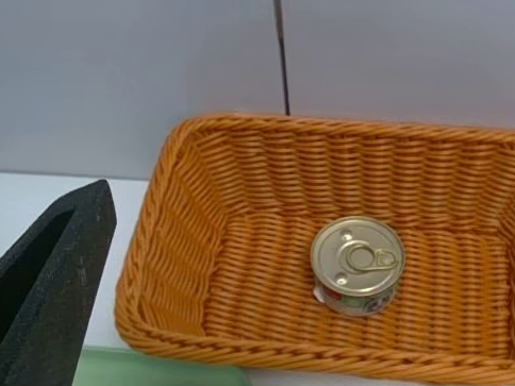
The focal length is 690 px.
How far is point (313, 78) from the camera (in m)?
0.487
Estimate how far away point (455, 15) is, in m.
0.434
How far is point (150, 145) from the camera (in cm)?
56.2
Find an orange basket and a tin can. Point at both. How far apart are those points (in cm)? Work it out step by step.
Orange basket: pixel (486, 324), depth ≈ 49.5 cm
Tin can: pixel (354, 250), depth ≈ 49.4 cm
Offset in the image plane ≈ 10.9 cm
Depth offset = 49.5 - 49.4 = 0.1 cm
Distance = sqrt(offset in the image plane^2 + depth offset^2) = sqrt(10.9^2 + 0.1^2) = 10.9 cm
